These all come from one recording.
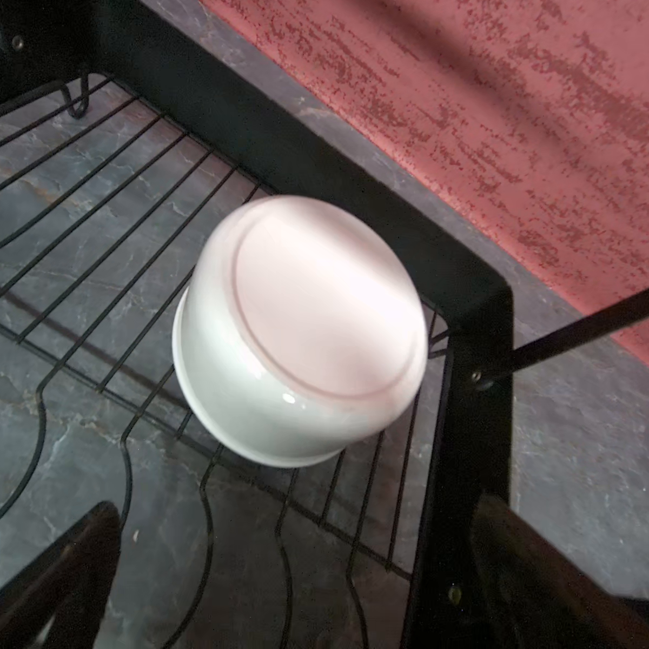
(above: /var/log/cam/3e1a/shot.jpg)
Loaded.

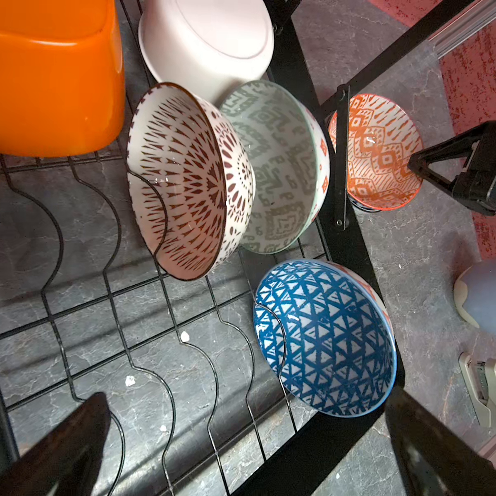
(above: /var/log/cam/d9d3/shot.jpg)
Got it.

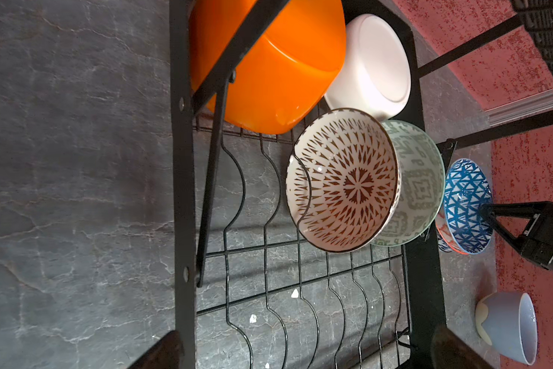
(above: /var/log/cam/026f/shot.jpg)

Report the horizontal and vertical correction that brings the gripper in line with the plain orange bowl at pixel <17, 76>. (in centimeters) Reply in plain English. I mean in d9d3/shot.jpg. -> To aim the arm at the plain orange bowl at pixel <17, 76>, jog it 10.5 cm to the left and 9.6 cm up.
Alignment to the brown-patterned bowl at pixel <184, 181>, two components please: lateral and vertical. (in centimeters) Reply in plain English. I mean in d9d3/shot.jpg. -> Pointing the fingers straight at the brown-patterned bowl at pixel <184, 181> calls for a shift of 4.9 cm to the left and 3.0 cm up.
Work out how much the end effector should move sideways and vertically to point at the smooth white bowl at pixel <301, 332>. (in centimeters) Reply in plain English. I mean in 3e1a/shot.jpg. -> Lining up the fingers on the smooth white bowl at pixel <301, 332> means moving them 0.5 cm to the right and 2.3 cm up.
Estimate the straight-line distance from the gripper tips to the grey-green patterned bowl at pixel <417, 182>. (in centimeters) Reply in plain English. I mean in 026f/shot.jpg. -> The grey-green patterned bowl at pixel <417, 182> sits 21.7 cm from the gripper's fingertips.
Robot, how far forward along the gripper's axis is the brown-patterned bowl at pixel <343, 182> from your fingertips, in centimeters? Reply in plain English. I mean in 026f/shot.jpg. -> Moving straight along its axis, the tool tip reaches the level of the brown-patterned bowl at pixel <343, 182> after 17.7 cm.
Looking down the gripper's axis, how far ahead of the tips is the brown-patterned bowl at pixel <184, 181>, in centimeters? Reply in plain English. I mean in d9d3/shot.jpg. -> The forward offset of the brown-patterned bowl at pixel <184, 181> from the gripper's fingertips along the gripper's pointing direction is 16.4 cm.
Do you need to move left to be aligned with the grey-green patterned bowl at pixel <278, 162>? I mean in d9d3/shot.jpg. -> no
